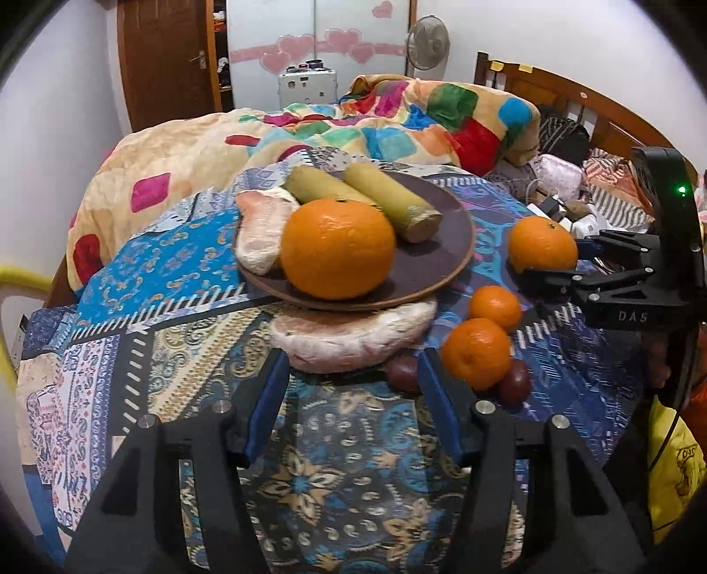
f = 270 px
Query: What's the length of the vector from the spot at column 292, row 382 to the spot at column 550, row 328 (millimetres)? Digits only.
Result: 176
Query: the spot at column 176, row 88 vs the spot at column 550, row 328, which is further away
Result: spot at column 176, row 88
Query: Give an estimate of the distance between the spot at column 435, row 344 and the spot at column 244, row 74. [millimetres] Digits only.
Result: 2074
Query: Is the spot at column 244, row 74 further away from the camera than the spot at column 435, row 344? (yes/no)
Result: yes
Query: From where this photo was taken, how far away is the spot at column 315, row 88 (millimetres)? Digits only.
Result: 1316
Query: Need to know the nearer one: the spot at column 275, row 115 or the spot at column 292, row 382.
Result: spot at column 292, row 382
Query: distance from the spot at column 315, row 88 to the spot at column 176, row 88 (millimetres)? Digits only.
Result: 1425
